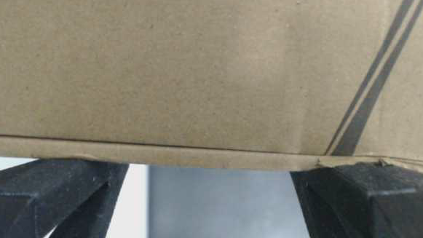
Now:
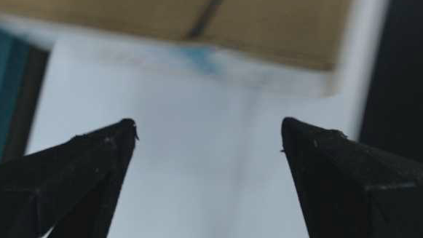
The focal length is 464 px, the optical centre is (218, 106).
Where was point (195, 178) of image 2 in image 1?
out of view
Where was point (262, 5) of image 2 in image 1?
out of view
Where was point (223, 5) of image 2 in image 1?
out of view
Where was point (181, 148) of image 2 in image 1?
out of view
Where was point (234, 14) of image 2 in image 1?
out of view
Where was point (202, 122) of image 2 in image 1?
out of view
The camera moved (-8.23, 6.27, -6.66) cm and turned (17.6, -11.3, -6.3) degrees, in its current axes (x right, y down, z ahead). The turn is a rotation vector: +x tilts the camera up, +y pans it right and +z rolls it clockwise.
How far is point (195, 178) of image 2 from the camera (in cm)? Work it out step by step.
In image 1: out of view, so can't triangulate
Estimated depth ≈ 32.8 cm
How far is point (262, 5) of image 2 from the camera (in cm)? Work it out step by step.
In image 1: out of view, so can't triangulate
Estimated depth ≈ 22.3 cm
